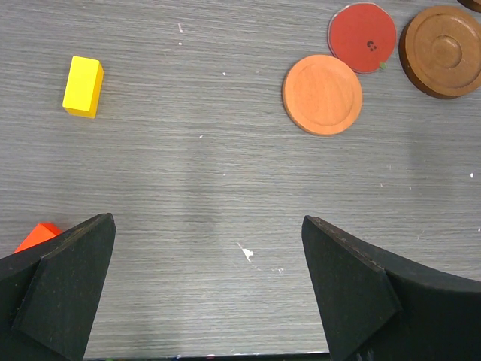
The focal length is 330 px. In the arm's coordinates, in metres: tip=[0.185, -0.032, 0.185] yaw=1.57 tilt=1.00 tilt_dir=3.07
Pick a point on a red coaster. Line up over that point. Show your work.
Red coaster: at (362, 31)
Where the gripper would land: (187, 222)
Error right in the image ≈ 0.197 m
Error up in the image ≈ 0.215 m
Image right, in the arm's axes = (cos(yaw), sin(yaw)) = (cos(1.57), sin(1.57)) = (0.001, 1.000)
Image up, in the arm's axes = (-sin(yaw), cos(yaw)) = (-1.000, 0.001)
Move = error right × image right + error up × image up = 0.197 × (0.001, 1.000) + 0.215 × (-1.000, 0.001) = (-0.215, 0.197) m
Goal = tip + move = (0.185, -0.032) + (-0.215, 0.197) = (-0.030, 0.165) m
Distance to move = √((-0.215)² + 0.197²) = 0.292 m
Already lined up (within 0.02 m)? 0.292 ≥ 0.02, so no
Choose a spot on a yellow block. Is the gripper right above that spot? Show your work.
Yellow block: at (83, 79)
Where the gripper would land: (187, 222)
Error right in the image ≈ -0.100 m
Error up in the image ≈ 0.132 m
Image right, in the arm's axes = (cos(yaw), sin(yaw)) = (cos(1.57), sin(1.57)) = (0.001, 1.000)
Image up, in the arm's axes = (-sin(yaw), cos(yaw)) = (-1.000, 0.001)
Move = error right × image right + error up × image up = -0.100 × (0.001, 1.000) + 0.132 × (-1.000, 0.001) = (-0.132, -0.100) m
Goal = tip + move = (0.185, -0.032) + (-0.132, -0.100) = (0.053, -0.132) m
Distance to move = √((-0.132)² + (-0.100)²) = 0.166 m
Lined up (within 0.02 m)? 0.166 ≥ 0.02, so no
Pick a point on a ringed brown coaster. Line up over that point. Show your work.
Ringed brown coaster: at (444, 43)
Where the gripper would land: (187, 222)
Error right in the image ≈ 0.296 m
Error up in the image ≈ 0.207 m
Image right, in the arm's axes = (cos(yaw), sin(yaw)) = (cos(1.57), sin(1.57)) = (0.001, 1.000)
Image up, in the arm's axes = (-sin(yaw), cos(yaw)) = (-1.000, 0.001)
Move = error right × image right + error up × image up = 0.296 × (0.001, 1.000) + 0.207 × (-1.000, 0.001) = (-0.207, 0.296) m
Goal = tip + move = (0.185, -0.032) + (-0.207, 0.296) = (-0.022, 0.264) m
Distance to move = √((-0.207)² + 0.296²) = 0.361 m
Already lined up (within 0.02 m)? 0.361 ≥ 0.02, so no
